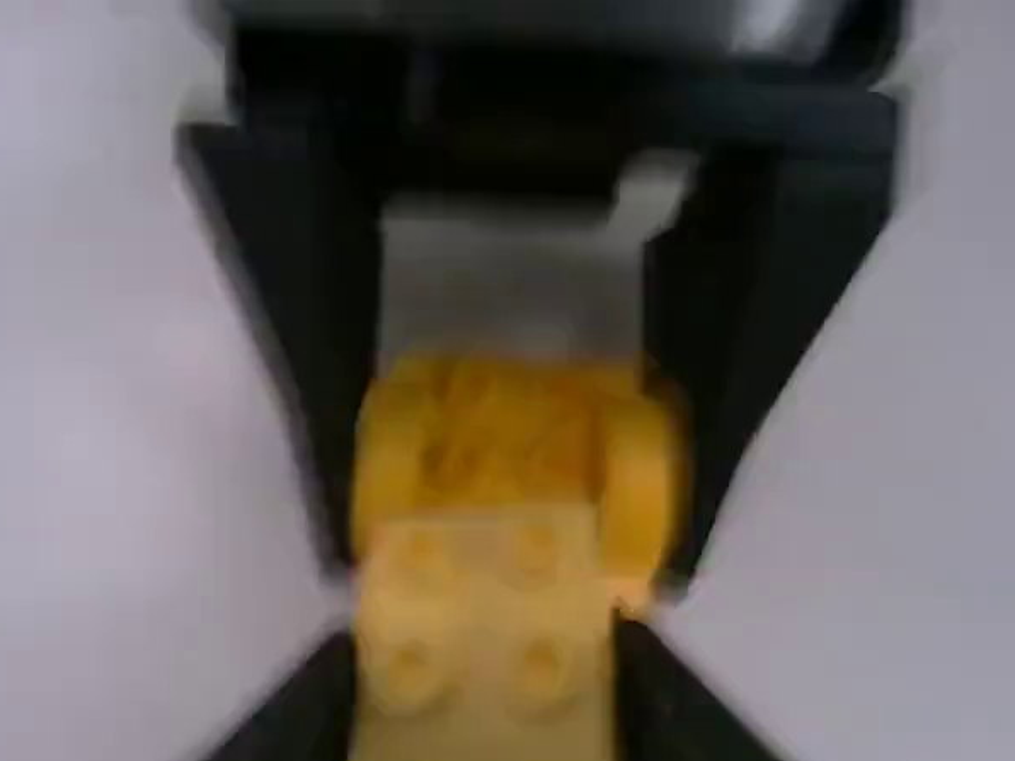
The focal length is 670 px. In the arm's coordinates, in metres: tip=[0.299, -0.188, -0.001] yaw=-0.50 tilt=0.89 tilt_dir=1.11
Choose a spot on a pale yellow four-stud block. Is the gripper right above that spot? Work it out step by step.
Pale yellow four-stud block: pixel (479, 652)
Going straight down, the gripper lands at: (488, 652)
Gap right in the picture ≈ 0.000 m
Gap up in the picture ≈ -0.001 m
Picture right, in the arm's axes = (cos(yaw), sin(yaw)) = (cos(-0.50), sin(-0.50)) = (0.878, -0.479)
Picture up, in the arm's axes = (-sin(yaw), cos(yaw)) = (0.479, 0.878)
Move = gap right · picture right + gap up · picture up = 0.000 · (0.878, -0.479) + (-0.001) · (0.479, 0.878) = (0.000, -0.001) m
Target = tip + move = (0.299, -0.188) + (0.000, -0.001) = (0.299, -0.189) m
Length of the move = √(0.000² + (-0.001)²) = 0.001 m
Lined up (within 0.02 m)? 0.001 < 0.02, so yes
